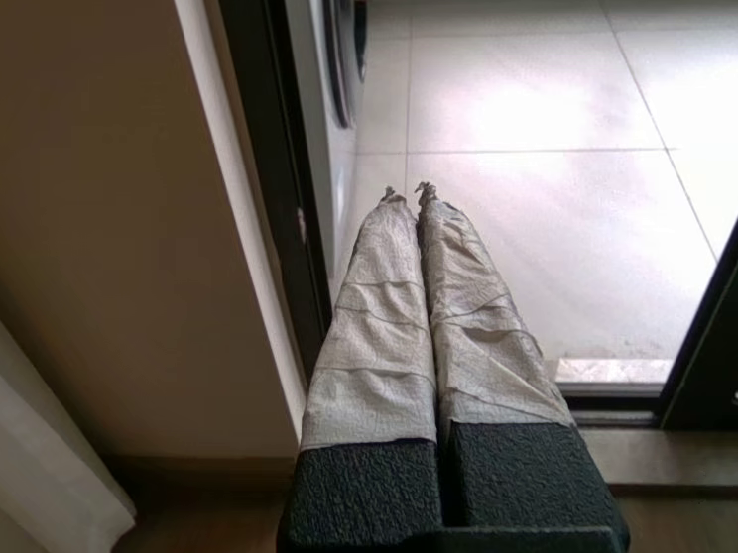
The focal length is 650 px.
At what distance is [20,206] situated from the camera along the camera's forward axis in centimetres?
47.6

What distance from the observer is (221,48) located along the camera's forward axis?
1.520ft

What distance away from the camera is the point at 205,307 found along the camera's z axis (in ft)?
1.891

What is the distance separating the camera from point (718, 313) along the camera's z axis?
0.787 metres

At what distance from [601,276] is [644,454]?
393mm

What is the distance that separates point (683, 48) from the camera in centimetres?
169.3

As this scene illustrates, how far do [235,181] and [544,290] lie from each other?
0.888m

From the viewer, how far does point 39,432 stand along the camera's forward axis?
22.11 inches

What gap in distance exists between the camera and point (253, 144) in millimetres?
537

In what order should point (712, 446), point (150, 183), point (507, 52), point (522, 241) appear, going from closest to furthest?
point (150, 183), point (712, 446), point (522, 241), point (507, 52)

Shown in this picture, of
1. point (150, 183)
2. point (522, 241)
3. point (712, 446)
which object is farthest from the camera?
point (522, 241)

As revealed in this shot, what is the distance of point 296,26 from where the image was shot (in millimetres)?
509

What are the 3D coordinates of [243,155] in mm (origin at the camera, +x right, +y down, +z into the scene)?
(-106, -102, 535)

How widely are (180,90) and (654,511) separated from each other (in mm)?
869

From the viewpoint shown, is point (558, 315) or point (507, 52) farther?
point (507, 52)

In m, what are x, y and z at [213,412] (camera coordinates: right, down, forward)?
(-0.173, 0.152, 0.718)

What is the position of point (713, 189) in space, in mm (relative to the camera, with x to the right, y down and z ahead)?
(733, -185, 1365)

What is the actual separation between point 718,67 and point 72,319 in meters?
1.664

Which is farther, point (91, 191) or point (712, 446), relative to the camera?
point (712, 446)

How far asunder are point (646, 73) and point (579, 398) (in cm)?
100.7

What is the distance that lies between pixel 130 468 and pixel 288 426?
0.843ft

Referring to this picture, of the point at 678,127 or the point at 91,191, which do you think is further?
the point at 678,127

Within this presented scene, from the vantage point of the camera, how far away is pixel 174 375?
656 mm
